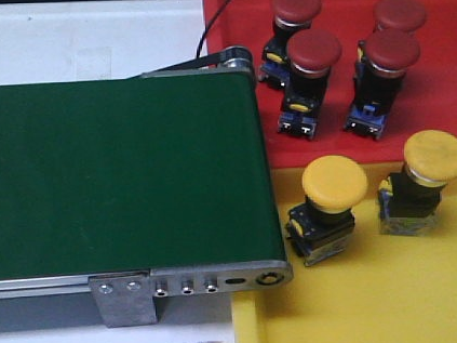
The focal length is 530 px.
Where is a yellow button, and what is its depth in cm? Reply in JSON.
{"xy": [335, 183], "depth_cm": 30.9}
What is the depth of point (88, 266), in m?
0.292
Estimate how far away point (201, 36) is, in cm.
49.2
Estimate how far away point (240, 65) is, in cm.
37.4
